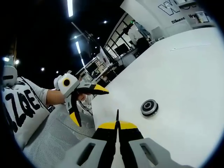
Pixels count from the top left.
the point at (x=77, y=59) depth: 3836 millimeters
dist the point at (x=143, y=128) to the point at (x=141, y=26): 2678 millimeters
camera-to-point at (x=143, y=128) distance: 136 millimeters
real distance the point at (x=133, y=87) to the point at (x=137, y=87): 27 millimeters
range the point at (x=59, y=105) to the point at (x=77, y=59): 4418 millimeters
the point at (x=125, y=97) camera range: 304 millimeters
